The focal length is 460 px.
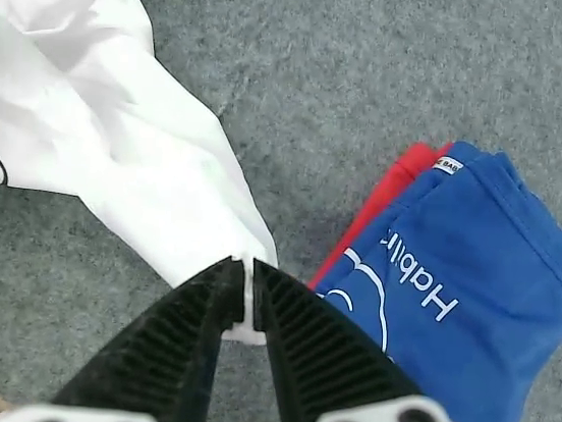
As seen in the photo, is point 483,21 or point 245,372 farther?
point 483,21

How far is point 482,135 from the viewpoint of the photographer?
382mm

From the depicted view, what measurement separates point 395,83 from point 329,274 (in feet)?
0.505

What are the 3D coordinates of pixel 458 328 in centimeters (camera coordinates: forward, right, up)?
(32.0, 12.2, -8.1)

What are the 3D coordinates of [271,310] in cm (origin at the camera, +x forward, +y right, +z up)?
(11.5, -0.2, -2.5)

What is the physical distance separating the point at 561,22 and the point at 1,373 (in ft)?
1.651

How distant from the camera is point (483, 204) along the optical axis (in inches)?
12.23

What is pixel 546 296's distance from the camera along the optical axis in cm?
32.9

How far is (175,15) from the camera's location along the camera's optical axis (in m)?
0.294

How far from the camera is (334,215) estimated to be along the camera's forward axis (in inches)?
13.27

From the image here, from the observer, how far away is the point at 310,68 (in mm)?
325

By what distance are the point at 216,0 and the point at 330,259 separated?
0.191 m

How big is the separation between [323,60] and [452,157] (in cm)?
11.3

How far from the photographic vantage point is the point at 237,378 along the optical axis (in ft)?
1.052

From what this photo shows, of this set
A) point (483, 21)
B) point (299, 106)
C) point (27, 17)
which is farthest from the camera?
point (483, 21)

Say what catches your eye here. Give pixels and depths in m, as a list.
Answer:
- folded blue shirt [457,310]: 0.321 m
- red shirt [389,196]: 0.331 m

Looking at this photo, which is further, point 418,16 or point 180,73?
point 418,16

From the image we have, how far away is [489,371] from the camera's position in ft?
1.044
